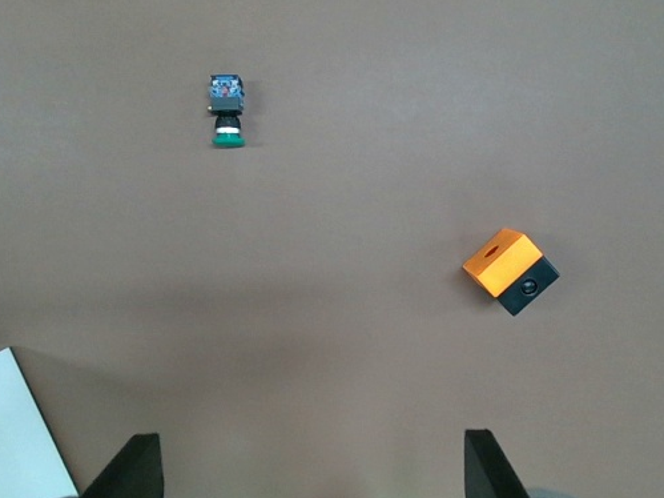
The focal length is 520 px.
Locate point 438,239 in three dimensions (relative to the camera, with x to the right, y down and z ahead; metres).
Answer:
(0.133, -0.012, 0.636)

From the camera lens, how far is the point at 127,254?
647 mm

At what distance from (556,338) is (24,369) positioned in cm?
68.7

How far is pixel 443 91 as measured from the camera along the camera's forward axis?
0.611 m

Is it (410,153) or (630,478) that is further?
(630,478)

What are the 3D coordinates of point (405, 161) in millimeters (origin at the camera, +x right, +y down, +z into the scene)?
(89, -106, 624)

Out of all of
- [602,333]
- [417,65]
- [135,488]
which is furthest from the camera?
[602,333]

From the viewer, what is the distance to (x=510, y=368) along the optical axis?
0.658 metres

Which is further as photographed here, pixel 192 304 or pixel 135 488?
pixel 192 304

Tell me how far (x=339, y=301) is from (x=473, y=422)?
0.240 meters

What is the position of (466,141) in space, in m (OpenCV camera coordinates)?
(0.163, -0.130, 0.619)

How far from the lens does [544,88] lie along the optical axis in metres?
0.608

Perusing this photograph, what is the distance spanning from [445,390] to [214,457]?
0.317 m

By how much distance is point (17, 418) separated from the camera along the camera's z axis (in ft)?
2.057

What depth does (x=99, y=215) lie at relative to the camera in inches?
25.24

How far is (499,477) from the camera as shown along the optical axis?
119 mm

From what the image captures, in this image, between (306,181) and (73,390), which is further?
(73,390)

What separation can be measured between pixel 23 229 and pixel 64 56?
21.6cm

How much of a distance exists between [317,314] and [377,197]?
0.165 m

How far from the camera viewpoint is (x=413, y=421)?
671mm

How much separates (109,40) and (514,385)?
65.6 centimetres

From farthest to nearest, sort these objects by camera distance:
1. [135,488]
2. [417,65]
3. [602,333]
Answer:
1. [602,333]
2. [417,65]
3. [135,488]

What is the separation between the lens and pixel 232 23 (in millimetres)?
606
